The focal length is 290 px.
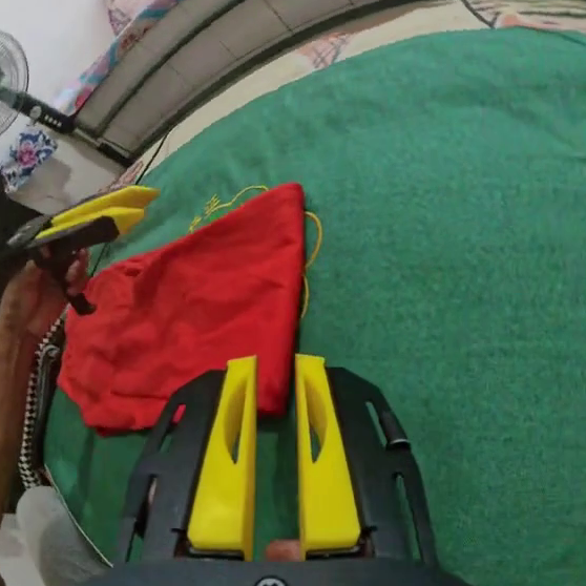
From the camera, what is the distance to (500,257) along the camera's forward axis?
19.1 centimetres

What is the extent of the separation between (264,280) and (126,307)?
0.967 feet

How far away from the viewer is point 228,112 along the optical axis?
60.3 cm

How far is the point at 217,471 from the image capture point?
6.5 cm

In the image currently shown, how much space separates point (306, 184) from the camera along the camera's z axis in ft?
1.131

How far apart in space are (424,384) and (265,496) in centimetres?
16.4

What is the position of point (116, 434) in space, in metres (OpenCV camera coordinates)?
(-0.284, 0.209, 0.372)

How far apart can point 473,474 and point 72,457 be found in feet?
2.330

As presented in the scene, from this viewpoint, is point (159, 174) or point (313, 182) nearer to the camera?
point (313, 182)

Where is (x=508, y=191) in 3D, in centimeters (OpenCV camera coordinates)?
(17.8, -9.5, 20.6)

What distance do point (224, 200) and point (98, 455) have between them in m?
0.483

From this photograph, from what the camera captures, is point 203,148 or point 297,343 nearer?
point 297,343

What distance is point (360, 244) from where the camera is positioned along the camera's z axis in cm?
26.6

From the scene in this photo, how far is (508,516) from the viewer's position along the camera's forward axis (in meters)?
0.114

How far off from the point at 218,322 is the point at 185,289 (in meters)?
0.086

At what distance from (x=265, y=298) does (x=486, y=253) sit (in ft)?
0.654

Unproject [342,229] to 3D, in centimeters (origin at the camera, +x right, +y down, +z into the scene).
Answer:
(4.8, -6.3, 28.5)

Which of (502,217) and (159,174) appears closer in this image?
(502,217)

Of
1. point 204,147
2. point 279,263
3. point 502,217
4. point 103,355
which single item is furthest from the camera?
point 204,147

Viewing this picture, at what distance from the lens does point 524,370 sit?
15.2 centimetres

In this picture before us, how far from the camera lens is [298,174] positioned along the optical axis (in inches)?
14.20

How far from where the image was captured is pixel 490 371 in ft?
0.536

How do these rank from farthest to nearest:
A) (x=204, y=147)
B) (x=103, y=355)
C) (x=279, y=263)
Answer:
(x=204, y=147)
(x=103, y=355)
(x=279, y=263)
